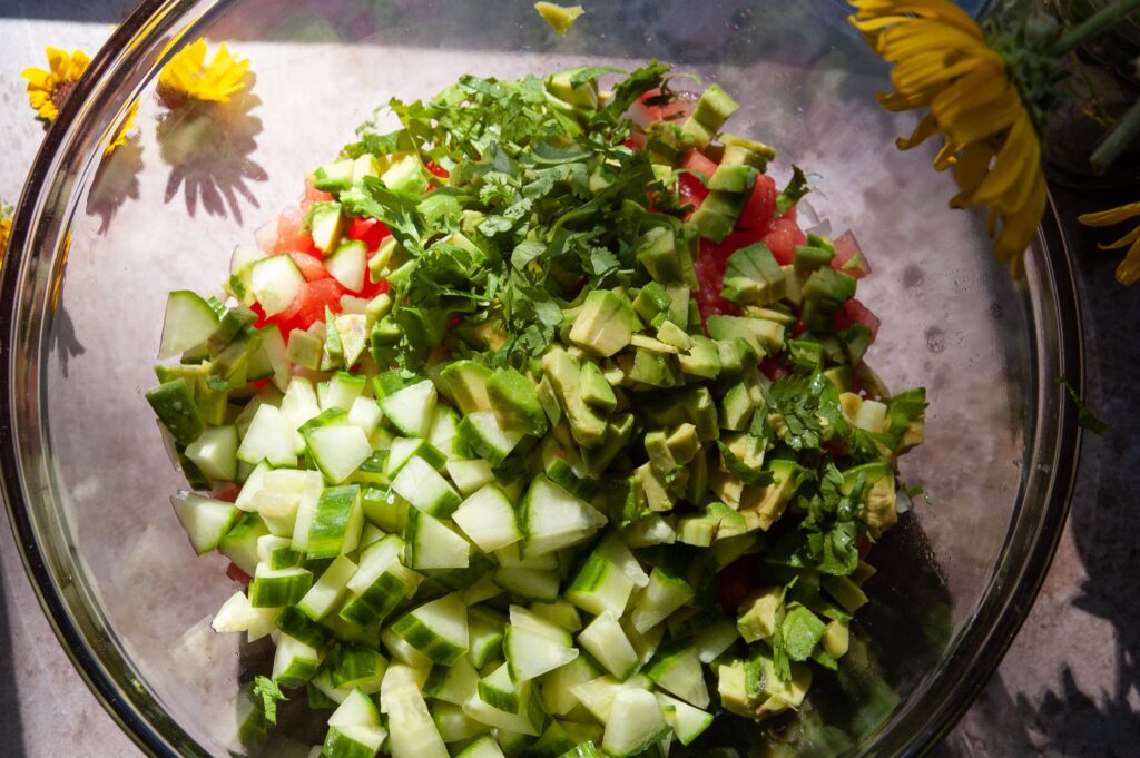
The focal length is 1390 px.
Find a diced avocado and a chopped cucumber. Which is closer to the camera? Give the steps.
Diced avocado: pixel (572, 396), depth ≈ 31.9 cm
Chopped cucumber: pixel (185, 323), depth ≈ 35.9 cm
Depths: 31.9 < 35.9
Closer to the camera: diced avocado
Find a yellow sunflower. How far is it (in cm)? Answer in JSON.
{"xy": [202, 76], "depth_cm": 38.9}
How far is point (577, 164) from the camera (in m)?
0.343
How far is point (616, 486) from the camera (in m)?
0.331
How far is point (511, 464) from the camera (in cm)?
33.5
